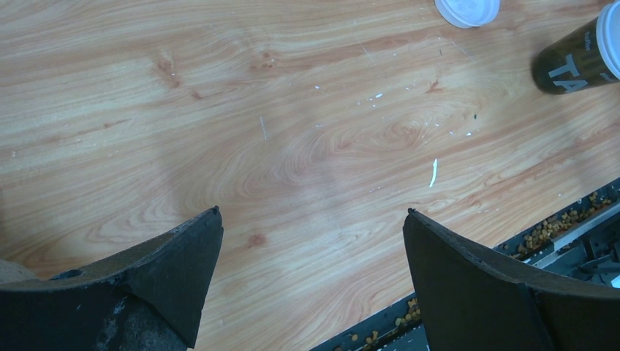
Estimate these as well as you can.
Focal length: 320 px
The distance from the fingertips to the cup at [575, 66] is sixteen inches.
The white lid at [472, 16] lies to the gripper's right.
